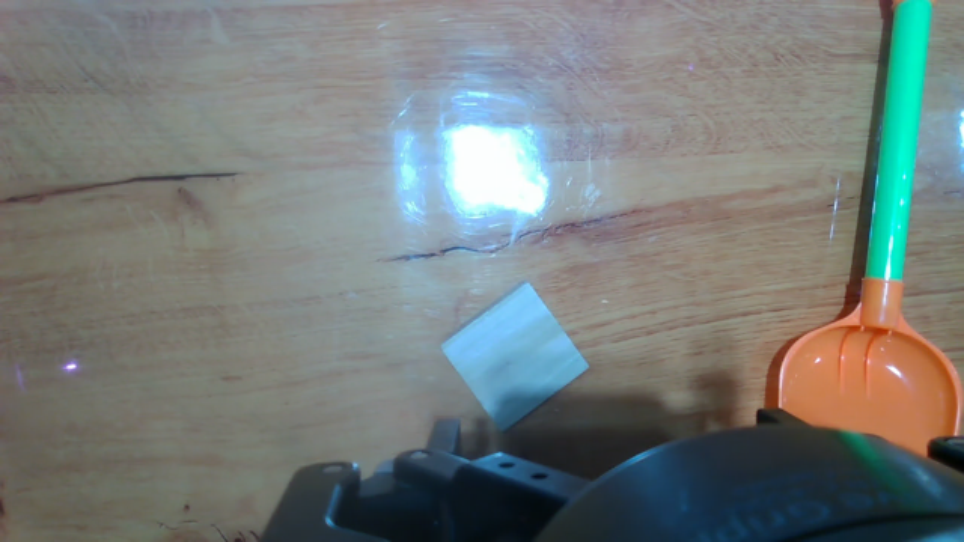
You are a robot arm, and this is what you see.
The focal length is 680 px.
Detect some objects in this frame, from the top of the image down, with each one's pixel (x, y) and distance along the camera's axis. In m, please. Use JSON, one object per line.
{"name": "light wooden square block", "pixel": [515, 356], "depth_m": 0.368}
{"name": "orange toy shovel", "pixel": [868, 371], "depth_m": 0.418}

